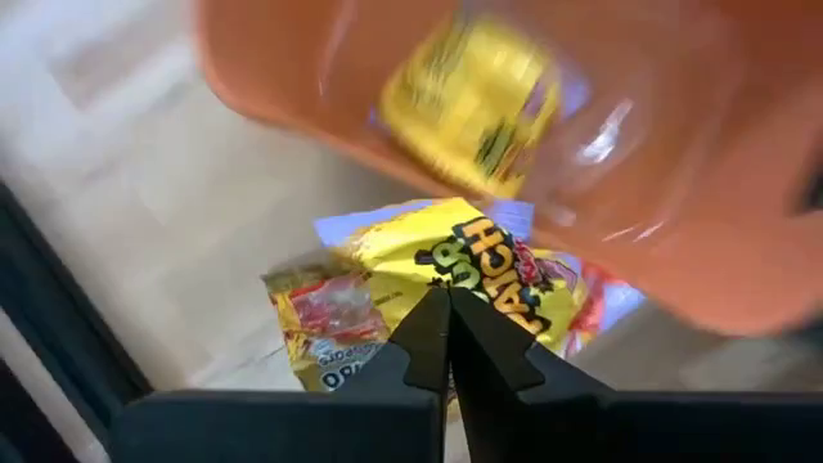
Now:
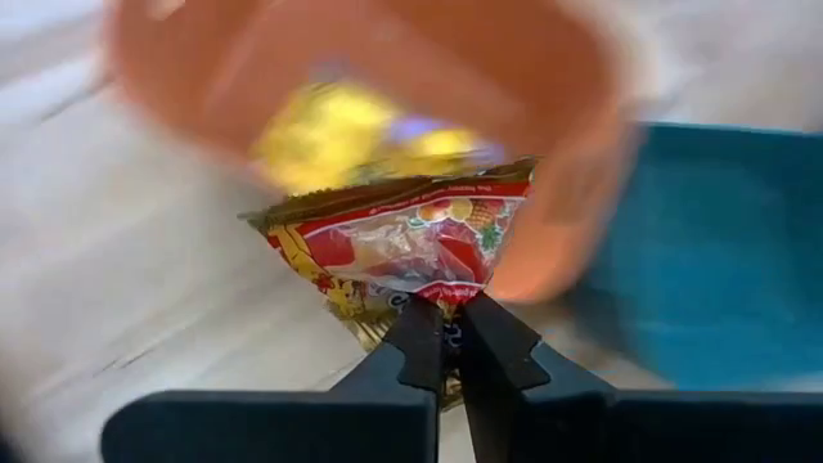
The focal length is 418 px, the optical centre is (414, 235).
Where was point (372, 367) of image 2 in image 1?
on the gripper
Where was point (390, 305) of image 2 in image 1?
moved
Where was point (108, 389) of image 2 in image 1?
[248, 383]
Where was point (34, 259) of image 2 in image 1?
[172, 255]
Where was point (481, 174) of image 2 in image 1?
moved
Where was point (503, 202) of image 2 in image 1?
moved
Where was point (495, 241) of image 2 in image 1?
moved
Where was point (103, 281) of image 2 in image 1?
[233, 277]
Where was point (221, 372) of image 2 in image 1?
hidden
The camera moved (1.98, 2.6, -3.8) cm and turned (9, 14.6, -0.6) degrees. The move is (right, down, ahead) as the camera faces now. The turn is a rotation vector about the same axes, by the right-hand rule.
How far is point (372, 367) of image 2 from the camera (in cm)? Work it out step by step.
Match in image 1: it moves with the camera, so can't triangulate
Estimated depth ≈ 6.4 cm
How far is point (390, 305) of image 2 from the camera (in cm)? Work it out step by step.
Match in image 1: it moved, so can't triangulate
Estimated depth ≈ 10.1 cm
